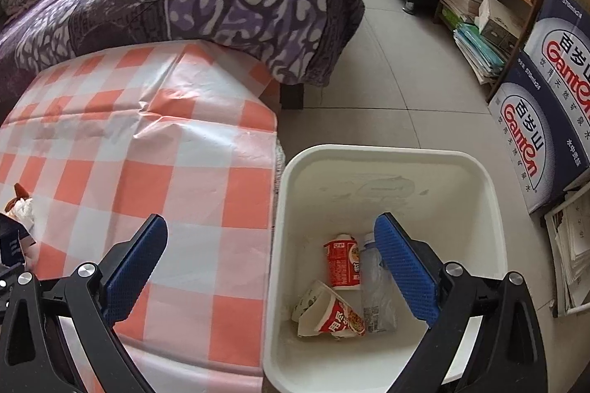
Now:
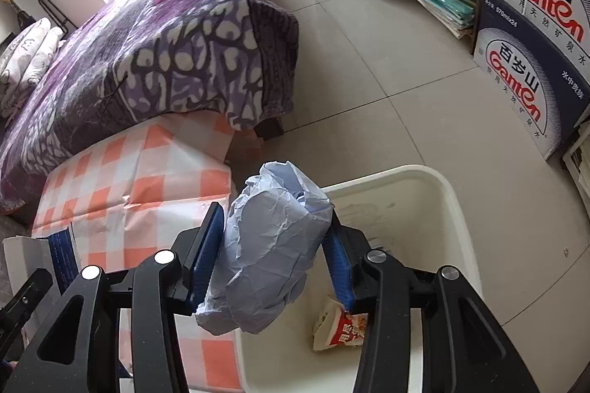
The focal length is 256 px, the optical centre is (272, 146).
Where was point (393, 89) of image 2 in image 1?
[414, 105]
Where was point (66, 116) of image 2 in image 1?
[89, 11]
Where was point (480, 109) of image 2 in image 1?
[484, 150]
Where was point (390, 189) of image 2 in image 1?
[440, 170]
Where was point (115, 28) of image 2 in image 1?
out of view
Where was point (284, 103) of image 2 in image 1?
[325, 75]
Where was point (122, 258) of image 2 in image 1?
[119, 170]
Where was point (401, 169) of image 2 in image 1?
[456, 153]
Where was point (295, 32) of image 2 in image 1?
[360, 15]
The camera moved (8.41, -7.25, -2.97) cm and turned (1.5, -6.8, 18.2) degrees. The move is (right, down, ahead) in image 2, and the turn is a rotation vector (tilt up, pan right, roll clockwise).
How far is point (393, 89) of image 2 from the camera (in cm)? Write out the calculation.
Match in image 1: (414, 105)
Lens distortion: too large to triangulate
Estimated depth ≈ 58.3 cm
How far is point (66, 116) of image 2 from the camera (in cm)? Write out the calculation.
Match in image 1: (89, 11)
Lens distortion: too large to triangulate
Estimated depth ≈ 44.3 cm
